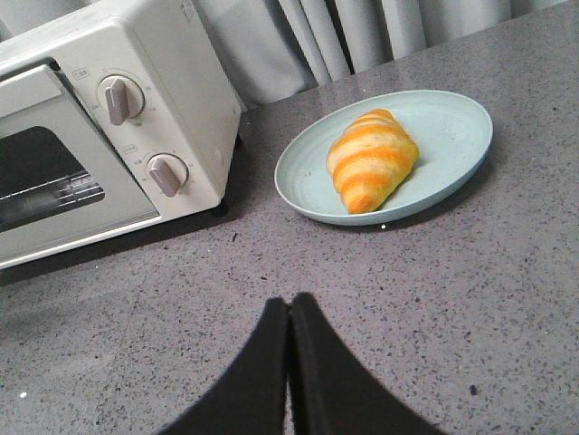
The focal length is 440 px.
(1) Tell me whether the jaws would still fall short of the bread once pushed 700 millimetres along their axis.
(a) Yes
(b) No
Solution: b
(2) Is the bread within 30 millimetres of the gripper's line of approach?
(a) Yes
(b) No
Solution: b
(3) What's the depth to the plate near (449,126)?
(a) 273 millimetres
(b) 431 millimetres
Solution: b
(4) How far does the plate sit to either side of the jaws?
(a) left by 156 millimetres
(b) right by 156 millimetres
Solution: b
